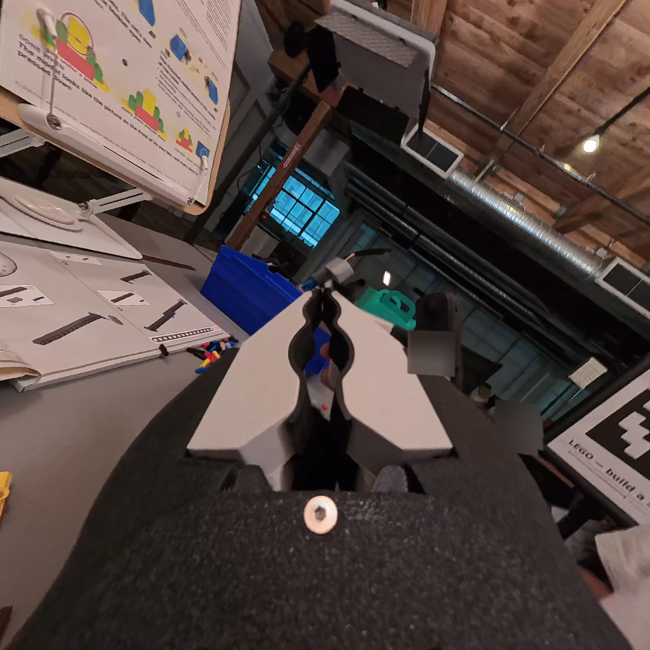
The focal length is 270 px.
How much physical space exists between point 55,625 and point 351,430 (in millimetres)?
59

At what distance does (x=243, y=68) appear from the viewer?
4075mm

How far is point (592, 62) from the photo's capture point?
2.151 meters

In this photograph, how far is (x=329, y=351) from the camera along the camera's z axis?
0.114 m

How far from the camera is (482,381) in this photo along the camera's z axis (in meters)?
1.121

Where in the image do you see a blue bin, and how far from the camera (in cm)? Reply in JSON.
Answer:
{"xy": [246, 291], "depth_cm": 50.6}

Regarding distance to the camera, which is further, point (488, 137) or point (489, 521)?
point (488, 137)

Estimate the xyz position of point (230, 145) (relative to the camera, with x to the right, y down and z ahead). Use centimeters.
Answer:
(-168.2, -321.1, 486.6)

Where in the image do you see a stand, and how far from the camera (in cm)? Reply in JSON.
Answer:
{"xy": [123, 88], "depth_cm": 32.8}

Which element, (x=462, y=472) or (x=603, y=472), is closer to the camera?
(x=462, y=472)

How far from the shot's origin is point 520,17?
222.0 centimetres

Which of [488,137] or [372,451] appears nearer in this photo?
[372,451]

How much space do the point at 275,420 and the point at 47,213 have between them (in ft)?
1.709

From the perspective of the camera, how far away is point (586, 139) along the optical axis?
2.499 meters

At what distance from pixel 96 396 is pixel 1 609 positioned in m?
0.129

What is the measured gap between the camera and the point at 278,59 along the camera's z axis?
4256 millimetres

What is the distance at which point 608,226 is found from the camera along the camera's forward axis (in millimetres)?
3384

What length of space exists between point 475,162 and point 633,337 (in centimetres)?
349.4

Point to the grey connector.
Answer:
[338, 272]

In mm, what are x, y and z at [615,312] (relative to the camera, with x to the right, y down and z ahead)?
(3515, -153, 3295)
